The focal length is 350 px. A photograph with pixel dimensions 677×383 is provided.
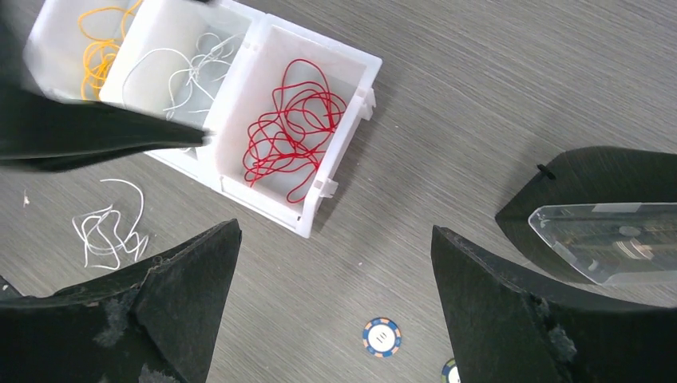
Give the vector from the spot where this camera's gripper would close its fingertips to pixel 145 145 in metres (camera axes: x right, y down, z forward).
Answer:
(-0.084, -0.038, 0.003)

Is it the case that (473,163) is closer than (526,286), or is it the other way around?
(526,286)

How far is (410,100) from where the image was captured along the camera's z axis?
0.375m

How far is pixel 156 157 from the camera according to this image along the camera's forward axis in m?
0.381

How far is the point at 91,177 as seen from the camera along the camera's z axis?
43.7 centimetres

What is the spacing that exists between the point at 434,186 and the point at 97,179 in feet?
1.358

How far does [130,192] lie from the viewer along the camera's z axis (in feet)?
1.397

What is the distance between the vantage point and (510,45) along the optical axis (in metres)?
0.361

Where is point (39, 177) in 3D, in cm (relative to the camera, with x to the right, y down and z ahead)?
(-39.6, -2.0, 45.0)

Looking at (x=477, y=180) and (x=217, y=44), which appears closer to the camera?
(x=477, y=180)

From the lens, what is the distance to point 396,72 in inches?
14.93

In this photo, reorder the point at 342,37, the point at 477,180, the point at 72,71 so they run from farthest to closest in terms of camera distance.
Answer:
the point at 72,71 → the point at 342,37 → the point at 477,180

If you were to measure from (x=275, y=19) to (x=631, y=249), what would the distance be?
0.331 metres

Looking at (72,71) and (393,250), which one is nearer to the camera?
(393,250)

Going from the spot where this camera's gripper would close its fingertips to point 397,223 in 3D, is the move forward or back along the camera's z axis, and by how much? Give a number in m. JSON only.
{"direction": "forward", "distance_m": 0.220}

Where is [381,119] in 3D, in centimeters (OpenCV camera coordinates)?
(4.5, -8.1, 37.9)

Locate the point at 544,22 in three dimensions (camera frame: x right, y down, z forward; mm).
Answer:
(213, -178, 357)

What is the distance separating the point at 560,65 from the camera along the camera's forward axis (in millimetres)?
351

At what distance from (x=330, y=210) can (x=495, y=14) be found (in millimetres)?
275

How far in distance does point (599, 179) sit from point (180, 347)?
27.8 centimetres

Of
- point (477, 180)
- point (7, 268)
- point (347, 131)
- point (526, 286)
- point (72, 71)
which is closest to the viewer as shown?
point (526, 286)

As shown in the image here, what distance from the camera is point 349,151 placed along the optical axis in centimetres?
38.2

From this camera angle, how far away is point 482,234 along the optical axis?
1.163ft

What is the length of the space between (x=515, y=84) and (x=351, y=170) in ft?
0.633

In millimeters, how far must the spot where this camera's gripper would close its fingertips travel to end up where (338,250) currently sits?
233

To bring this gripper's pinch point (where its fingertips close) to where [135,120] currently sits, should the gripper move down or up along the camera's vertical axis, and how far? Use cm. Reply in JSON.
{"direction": "up", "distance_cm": 4.7}

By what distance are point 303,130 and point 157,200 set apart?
0.201 m
